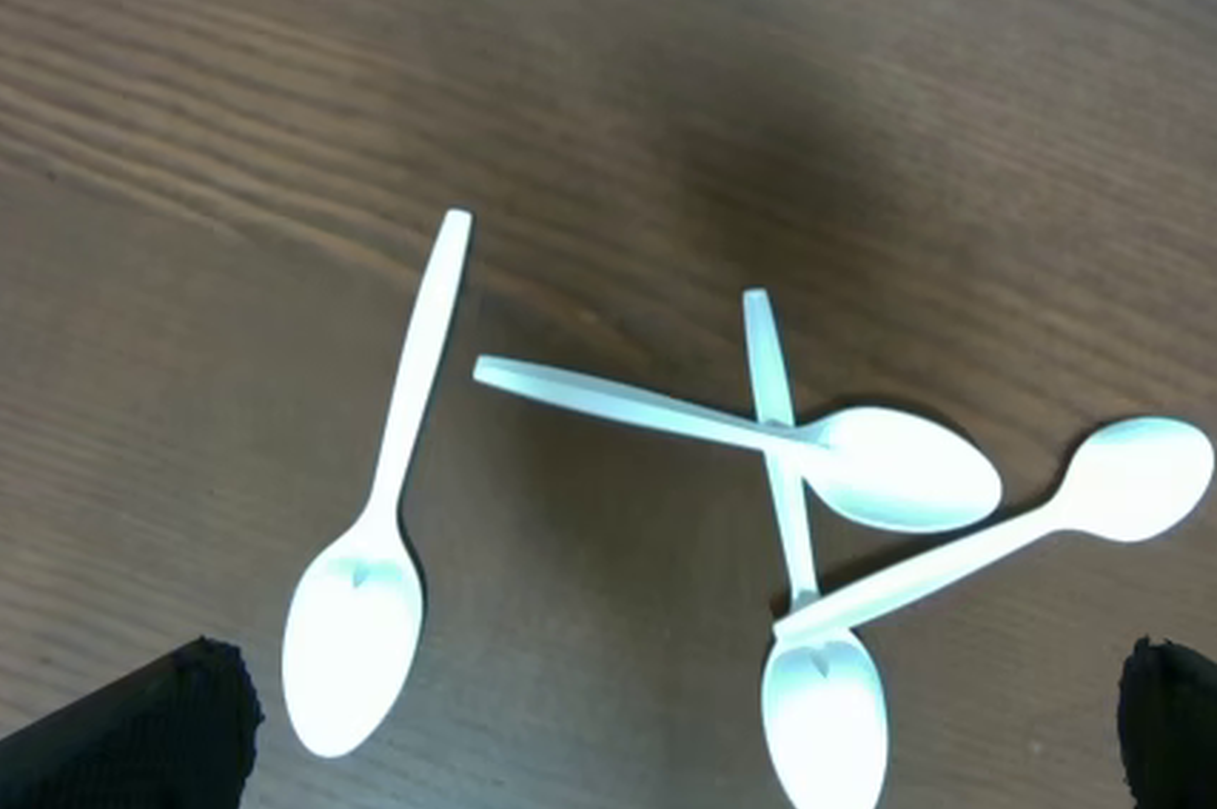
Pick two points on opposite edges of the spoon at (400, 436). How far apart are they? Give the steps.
Actual size ≈ 17.1 cm
Opposite edges: (320, 756), (457, 211)
Size in pixels = sqrt((457 - 320)^2 + (756 - 211)^2) = 562 px
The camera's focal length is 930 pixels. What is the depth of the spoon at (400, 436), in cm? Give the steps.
Distance = focal length * actual size / size in pixels = 930 * 17.1 / 562 = 28.3 cm
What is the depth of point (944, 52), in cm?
35.2
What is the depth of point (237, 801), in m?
0.09
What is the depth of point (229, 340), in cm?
29.0
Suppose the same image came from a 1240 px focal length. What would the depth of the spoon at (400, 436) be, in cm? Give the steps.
Distance = focal length * actual size / size in pixels = 1240 * 17.1 / 562 = 37.7 cm
